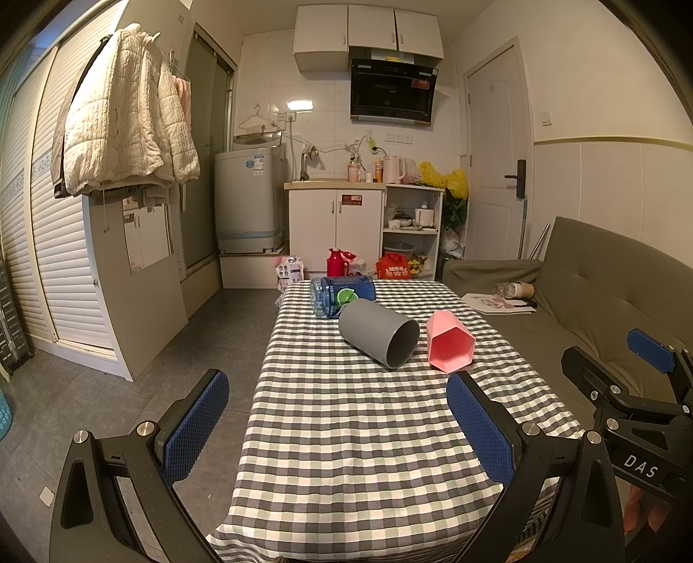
Operator: Let me know whether the dark grey rounded cup at (383,333) exceeds 91 millimeters in width.
Robot: Nope.
Operator: Estimate how far the blue bottle at (330,294) lies from the pink cup at (451,343) in the physical scene.
Robot: The distance from the pink cup at (451,343) to the blue bottle at (330,294) is 214 millimeters.
Operator: How long is the dark grey rounded cup at (383,333) in actual size?
Robot: A ruler laid along the dark grey rounded cup at (383,333) would read about 118 millimeters.
Operator: Work out how far the blue bottle at (330,294) is from the camera's viewpoint.
Robot: The range from the camera to the blue bottle at (330,294) is 455 millimeters.
Operator: what depth is the pink cup at (451,343) at
Robot: The estimated depth of the pink cup at (451,343) from the camera is 341 millimeters.
Operator: The dark grey rounded cup at (383,333) and the washing machine: which is further from the camera?
Robot: Of the dark grey rounded cup at (383,333) and the washing machine, the one with the larger depth is the washing machine.
